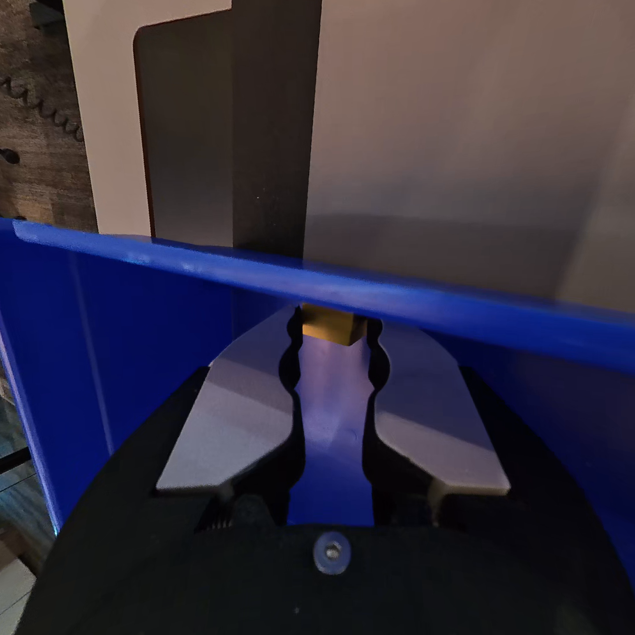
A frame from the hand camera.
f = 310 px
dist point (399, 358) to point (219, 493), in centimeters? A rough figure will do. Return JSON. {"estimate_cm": 6}
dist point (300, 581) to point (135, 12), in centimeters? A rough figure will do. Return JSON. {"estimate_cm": 26}
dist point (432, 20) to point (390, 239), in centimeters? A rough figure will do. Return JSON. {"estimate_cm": 8}
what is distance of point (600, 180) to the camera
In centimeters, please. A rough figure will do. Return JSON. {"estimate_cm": 10}
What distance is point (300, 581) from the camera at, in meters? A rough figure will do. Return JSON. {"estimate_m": 0.04}
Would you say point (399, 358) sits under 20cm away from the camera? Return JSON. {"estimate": true}
